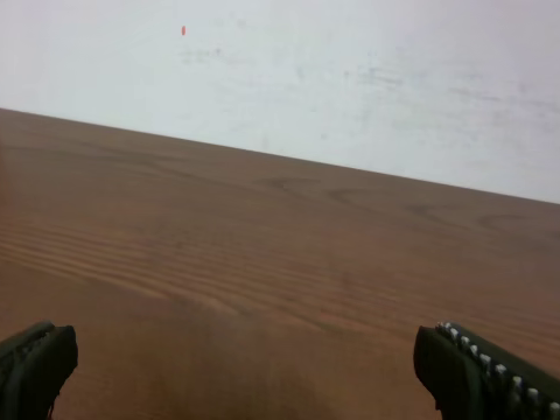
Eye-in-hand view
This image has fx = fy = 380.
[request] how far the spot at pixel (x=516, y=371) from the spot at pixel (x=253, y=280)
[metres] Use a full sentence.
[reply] A string stretched from the spot at pixel (x=516, y=371) to the spot at pixel (x=253, y=280) would measure 0.300 metres.
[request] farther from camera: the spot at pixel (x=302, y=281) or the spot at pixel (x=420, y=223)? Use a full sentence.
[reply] When the spot at pixel (x=302, y=281) and the spot at pixel (x=420, y=223) are compared by camera distance, the farther is the spot at pixel (x=420, y=223).
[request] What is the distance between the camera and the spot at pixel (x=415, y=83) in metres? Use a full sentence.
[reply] In camera coordinates, the spot at pixel (x=415, y=83) has a depth of 0.555 metres.
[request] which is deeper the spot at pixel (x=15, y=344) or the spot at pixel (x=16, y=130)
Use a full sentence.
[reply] Of the spot at pixel (x=15, y=344) and the spot at pixel (x=16, y=130), the more remote from the camera is the spot at pixel (x=16, y=130).
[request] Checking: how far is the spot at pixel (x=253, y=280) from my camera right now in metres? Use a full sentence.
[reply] In camera coordinates, the spot at pixel (x=253, y=280) has a depth of 0.361 metres.
